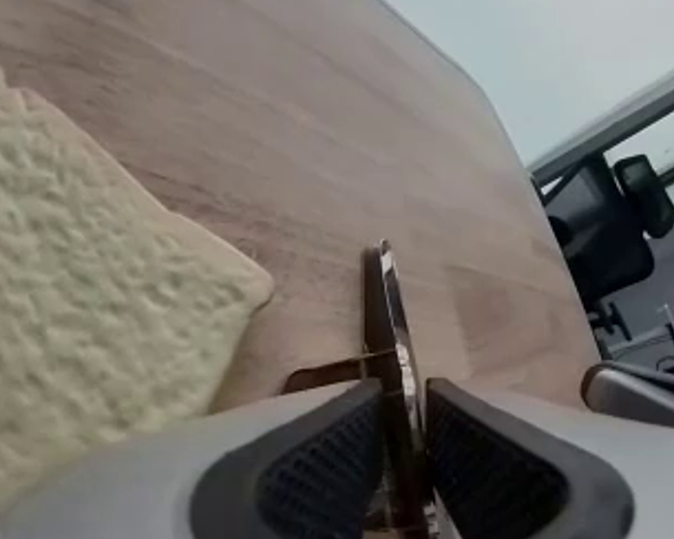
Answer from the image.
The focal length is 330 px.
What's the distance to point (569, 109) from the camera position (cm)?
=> 107.7
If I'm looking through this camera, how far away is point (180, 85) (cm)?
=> 13.3
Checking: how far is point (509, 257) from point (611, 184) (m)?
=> 1.198
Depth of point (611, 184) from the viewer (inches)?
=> 40.1
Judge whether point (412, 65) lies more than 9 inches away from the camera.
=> Yes.
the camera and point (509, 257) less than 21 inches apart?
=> Yes.
